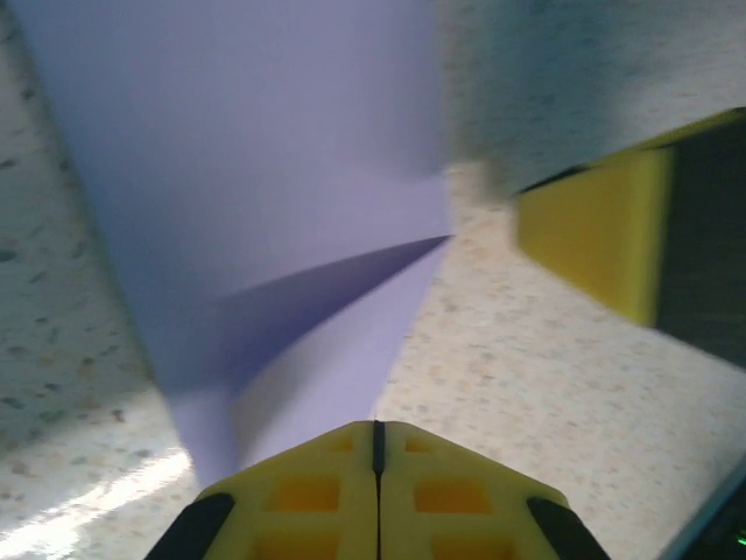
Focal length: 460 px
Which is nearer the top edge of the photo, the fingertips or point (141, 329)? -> Point (141, 329).
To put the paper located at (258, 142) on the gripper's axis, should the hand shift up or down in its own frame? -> Up.
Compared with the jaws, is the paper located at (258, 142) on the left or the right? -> Left.
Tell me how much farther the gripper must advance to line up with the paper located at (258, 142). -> Approx. 0.049 m.
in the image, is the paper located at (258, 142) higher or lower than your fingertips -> Higher.
